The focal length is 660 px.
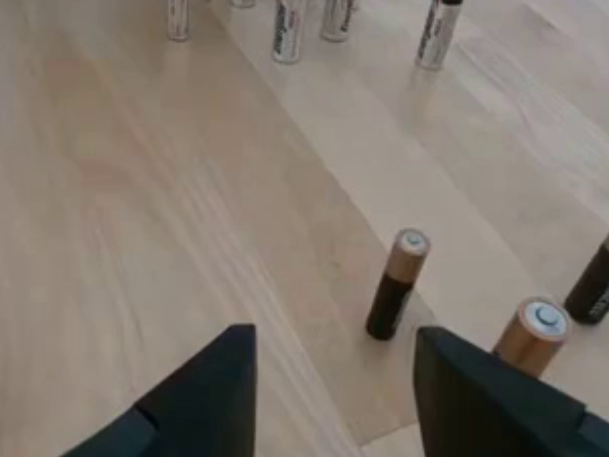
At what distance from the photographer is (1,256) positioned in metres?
0.212

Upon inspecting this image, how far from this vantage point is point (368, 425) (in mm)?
188

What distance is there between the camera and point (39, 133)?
256 millimetres

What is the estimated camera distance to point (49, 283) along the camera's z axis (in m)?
0.207

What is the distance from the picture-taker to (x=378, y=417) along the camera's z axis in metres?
0.190

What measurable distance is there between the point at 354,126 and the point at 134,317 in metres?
0.132

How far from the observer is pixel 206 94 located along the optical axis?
28.8 centimetres

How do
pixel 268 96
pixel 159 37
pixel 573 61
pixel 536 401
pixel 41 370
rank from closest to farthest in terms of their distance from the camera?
pixel 536 401, pixel 41 370, pixel 268 96, pixel 159 37, pixel 573 61

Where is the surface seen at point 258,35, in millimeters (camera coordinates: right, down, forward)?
(-23, -95, 328)

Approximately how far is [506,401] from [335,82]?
0.246m

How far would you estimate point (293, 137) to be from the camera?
275 millimetres

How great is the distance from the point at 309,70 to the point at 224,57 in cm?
4.0

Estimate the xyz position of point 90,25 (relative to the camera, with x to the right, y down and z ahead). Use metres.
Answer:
(-0.103, -0.097, 0.314)

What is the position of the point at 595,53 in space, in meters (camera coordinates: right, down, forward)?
(0.155, -0.093, 0.358)

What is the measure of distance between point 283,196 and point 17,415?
11.9 cm

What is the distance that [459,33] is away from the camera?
13.99 inches

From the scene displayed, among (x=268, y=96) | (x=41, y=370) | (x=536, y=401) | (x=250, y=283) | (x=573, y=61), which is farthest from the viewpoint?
(x=573, y=61)

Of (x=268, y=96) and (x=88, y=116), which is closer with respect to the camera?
(x=88, y=116)

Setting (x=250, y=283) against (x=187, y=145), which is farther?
(x=187, y=145)

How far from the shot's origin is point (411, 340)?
0.211 metres

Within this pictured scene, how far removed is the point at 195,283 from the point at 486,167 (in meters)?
0.135

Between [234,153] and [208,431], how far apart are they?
20.1 cm

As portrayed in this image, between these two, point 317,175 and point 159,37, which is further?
point 159,37
